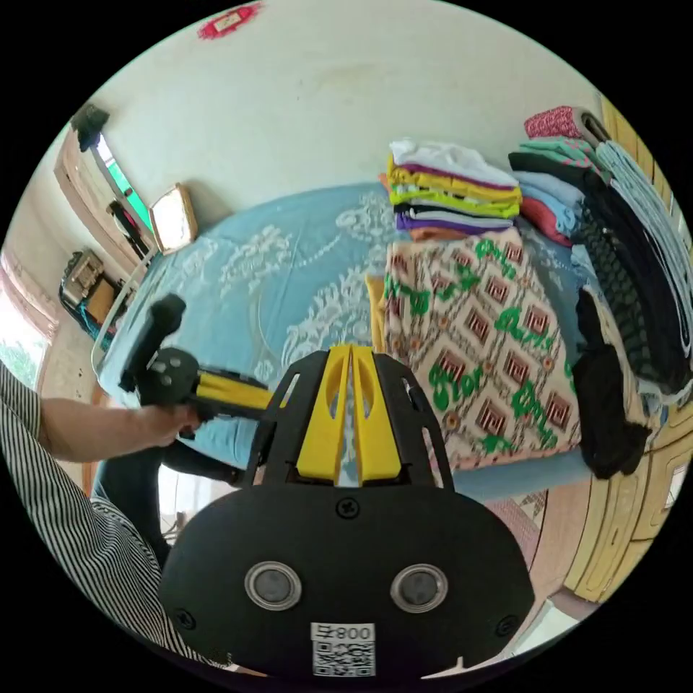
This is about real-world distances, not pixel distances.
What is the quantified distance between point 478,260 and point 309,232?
1.591 ft

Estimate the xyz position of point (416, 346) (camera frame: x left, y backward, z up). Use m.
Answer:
(-0.093, -0.271, 0.007)

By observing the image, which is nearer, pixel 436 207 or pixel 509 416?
pixel 509 416

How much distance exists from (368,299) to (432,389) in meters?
0.227

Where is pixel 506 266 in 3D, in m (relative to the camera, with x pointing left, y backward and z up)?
(-0.290, -0.286, 0.158)

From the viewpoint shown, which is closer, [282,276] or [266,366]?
[266,366]

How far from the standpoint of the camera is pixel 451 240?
0.413m

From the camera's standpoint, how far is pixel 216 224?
82.9 centimetres

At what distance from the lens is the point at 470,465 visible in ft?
0.665

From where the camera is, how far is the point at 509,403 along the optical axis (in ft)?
0.734

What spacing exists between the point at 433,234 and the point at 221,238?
2.803 feet

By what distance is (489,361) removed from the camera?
0.250m

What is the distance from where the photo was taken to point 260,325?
0.425 m

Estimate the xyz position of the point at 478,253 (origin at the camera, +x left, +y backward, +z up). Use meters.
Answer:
(-0.247, -0.312, 0.187)

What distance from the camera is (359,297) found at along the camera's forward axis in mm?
399

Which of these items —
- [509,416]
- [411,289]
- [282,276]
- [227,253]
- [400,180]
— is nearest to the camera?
[509,416]

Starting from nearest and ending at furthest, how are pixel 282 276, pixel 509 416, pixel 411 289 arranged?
pixel 509 416, pixel 411 289, pixel 282 276

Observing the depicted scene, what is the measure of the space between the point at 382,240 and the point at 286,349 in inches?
14.35

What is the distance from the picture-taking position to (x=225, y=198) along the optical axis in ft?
2.485

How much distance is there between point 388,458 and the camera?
62mm

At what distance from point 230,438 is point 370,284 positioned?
39.4cm

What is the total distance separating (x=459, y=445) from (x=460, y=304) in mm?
208
